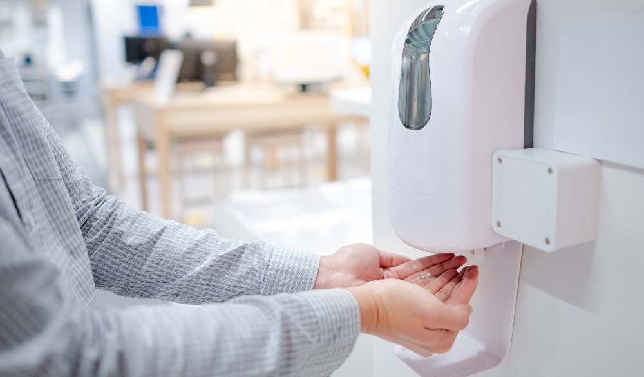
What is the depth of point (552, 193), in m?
0.462
